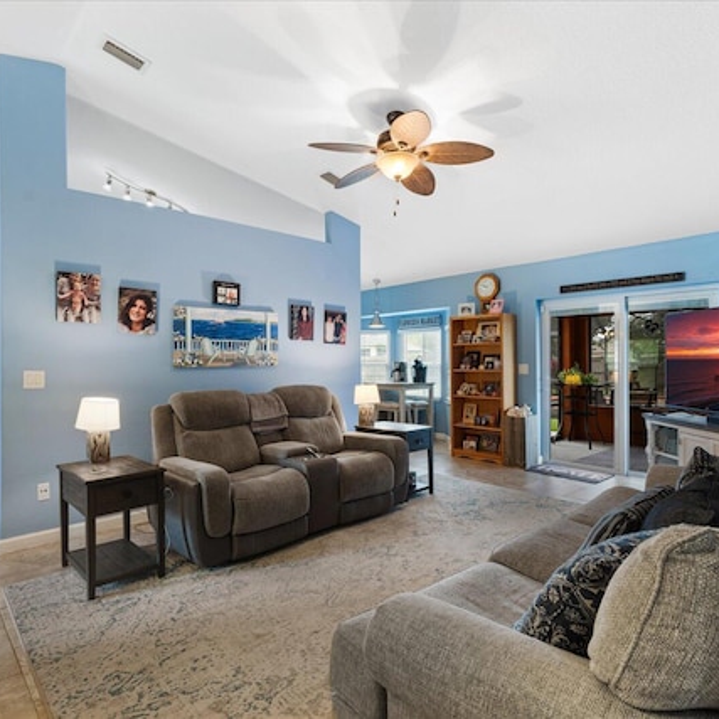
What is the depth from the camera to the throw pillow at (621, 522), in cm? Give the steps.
Edges: (579, 548), (674, 490)
Physical size parallel to the image plane ≈ 33.1 cm
Size in the image = √((674 − 579)² + (548 − 490)²) = 111 px
Focal length ≈ 490 px
Depth = focal length × physical size / size in the image = 490 × 33.1 / 111 = 146.1 cm
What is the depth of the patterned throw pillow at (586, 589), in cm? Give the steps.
Edges: (639, 531), (568, 652)
Physical size parallel to the image plane ≈ 31.1 cm
Size in the image = √((639 − 568)² + (652 − 531)²) = 140 px
Depth = focal length × physical size / size in the image = 490 × 31.1 / 140 = 108.8 cm
